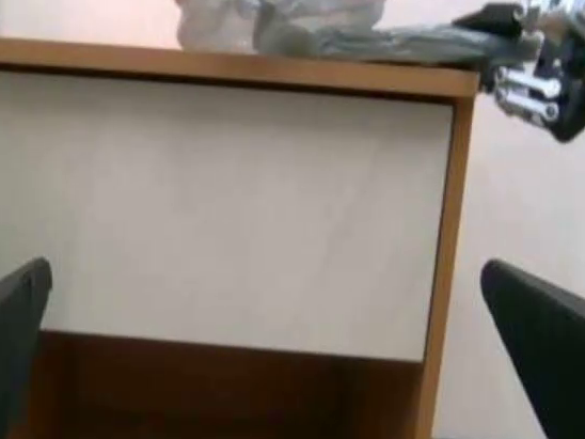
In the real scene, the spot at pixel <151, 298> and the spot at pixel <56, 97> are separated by 0.128m, point to point.
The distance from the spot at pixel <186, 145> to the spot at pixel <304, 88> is 0.087m.
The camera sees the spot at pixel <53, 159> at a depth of 0.357m.
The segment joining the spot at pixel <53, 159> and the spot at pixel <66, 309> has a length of 0.086m.
